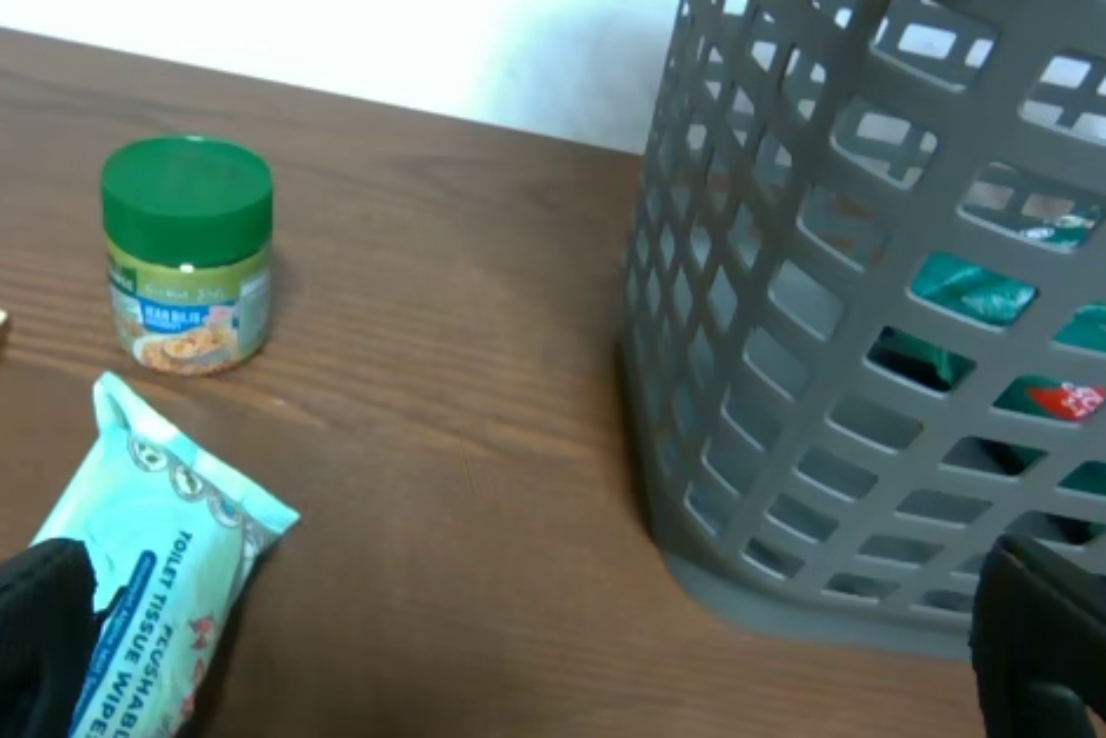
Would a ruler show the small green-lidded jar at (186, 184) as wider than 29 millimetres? Yes
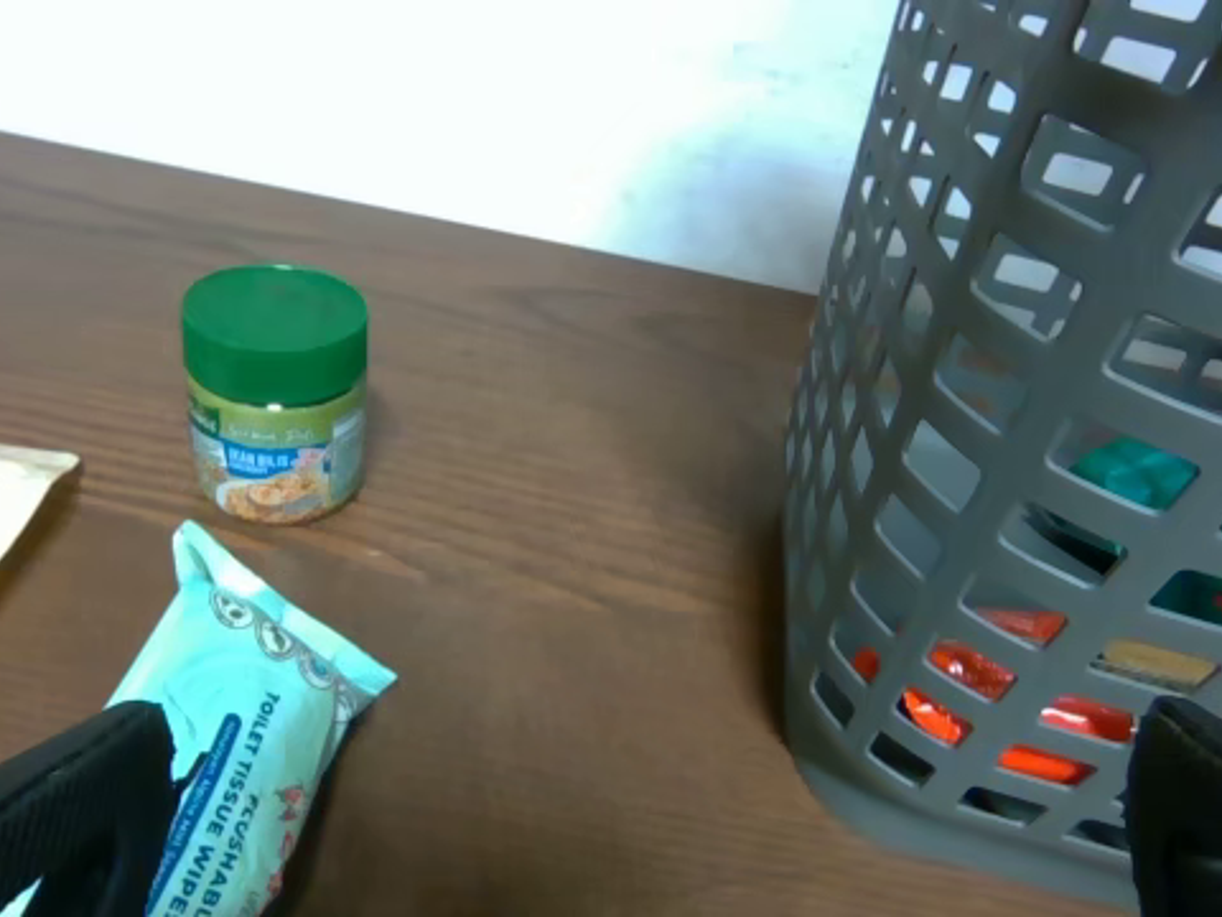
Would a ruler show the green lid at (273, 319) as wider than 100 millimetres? No
